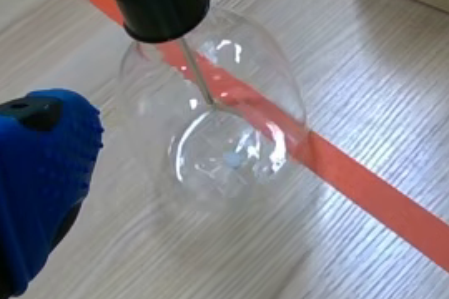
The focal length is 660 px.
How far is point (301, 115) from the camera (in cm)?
35.0
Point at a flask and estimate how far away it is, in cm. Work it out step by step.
Position in the image: (212, 115)
Edge pixels: (118, 86), (264, 31)
Size in the image = √((264 − 118)² + (86 − 31)²) = 156 px
Actual size ≈ 7.7 cm
Distance from the camera = focal length × actual size ÷ size in the image = 660 × 7.7 ÷ 156 = 32.6 cm
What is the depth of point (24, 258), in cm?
9.4
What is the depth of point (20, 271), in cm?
9.3
